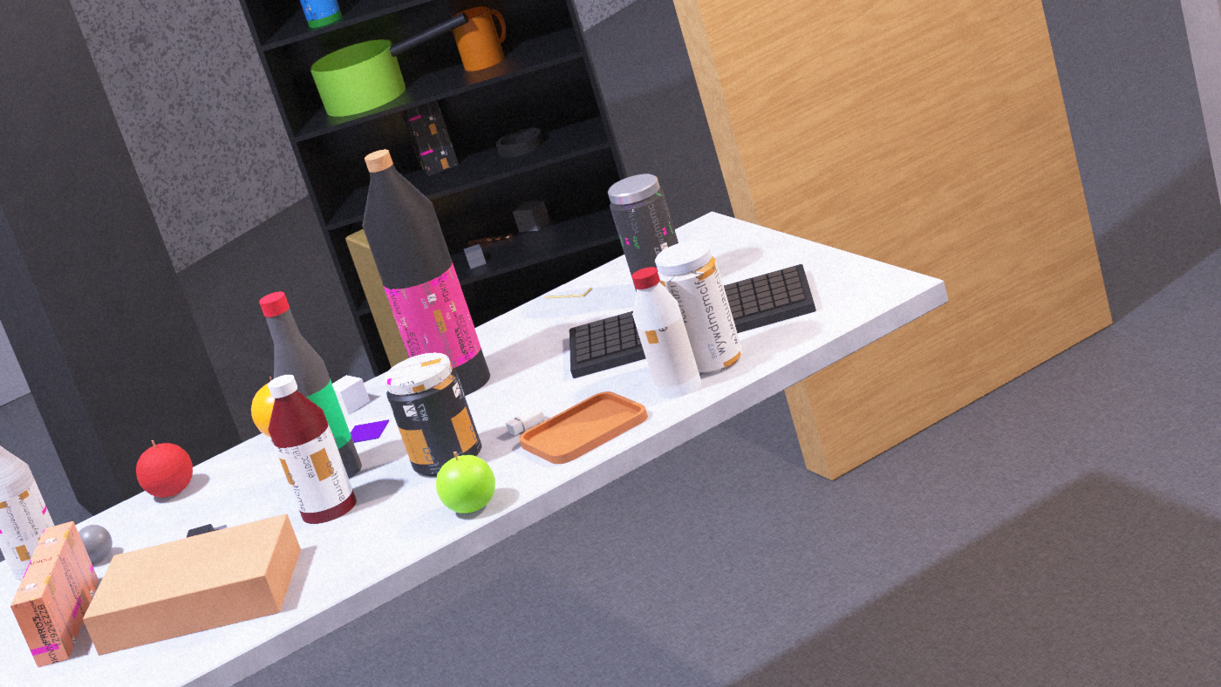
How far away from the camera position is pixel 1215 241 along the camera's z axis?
13.940 feet

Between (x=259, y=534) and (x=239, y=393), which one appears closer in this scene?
(x=259, y=534)

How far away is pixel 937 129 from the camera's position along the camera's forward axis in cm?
377.5

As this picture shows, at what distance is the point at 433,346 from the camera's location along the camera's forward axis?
277.2 centimetres

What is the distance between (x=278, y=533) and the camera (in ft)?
8.132

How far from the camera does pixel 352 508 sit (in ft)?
8.521

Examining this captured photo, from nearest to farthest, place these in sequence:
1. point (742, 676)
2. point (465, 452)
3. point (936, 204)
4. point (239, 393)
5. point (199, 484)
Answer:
point (465, 452)
point (199, 484)
point (742, 676)
point (936, 204)
point (239, 393)

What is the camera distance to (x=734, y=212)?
12.131 feet

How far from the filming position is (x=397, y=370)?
8.555ft

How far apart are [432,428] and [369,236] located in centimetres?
28.5

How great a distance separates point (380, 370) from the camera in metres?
4.716

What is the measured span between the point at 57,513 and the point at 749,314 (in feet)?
7.684

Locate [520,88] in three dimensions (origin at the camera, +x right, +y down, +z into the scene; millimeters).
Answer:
(-185, -524, 4725)

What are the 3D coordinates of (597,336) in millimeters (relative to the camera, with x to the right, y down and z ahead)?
(-15, -8, 2805)

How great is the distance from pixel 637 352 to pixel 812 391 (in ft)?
3.494

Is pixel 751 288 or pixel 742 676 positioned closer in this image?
pixel 751 288

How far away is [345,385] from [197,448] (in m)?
1.483
